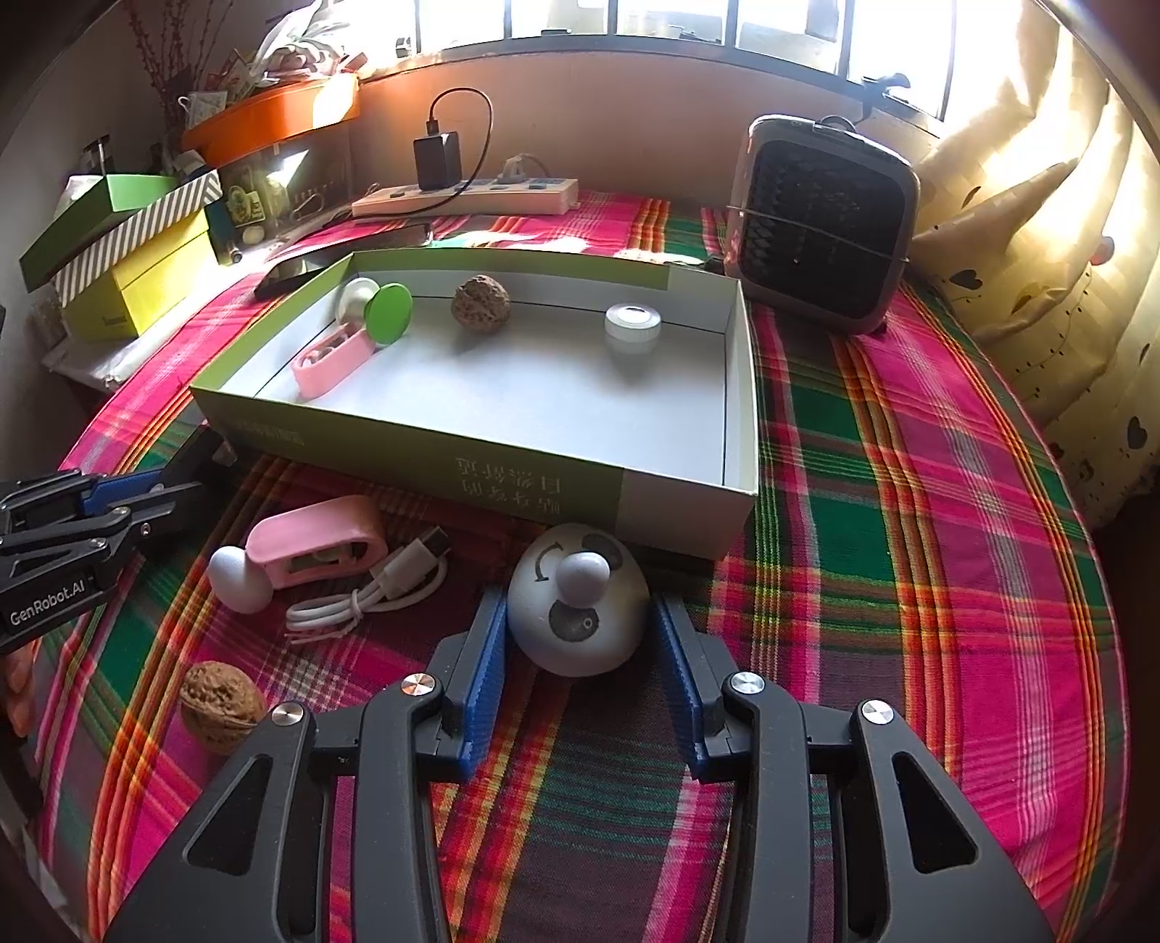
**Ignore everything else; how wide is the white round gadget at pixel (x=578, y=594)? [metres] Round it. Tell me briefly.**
0.04 metres

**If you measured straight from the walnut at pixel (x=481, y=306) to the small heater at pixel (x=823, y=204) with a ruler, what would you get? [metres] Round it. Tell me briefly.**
Around 0.21 metres.

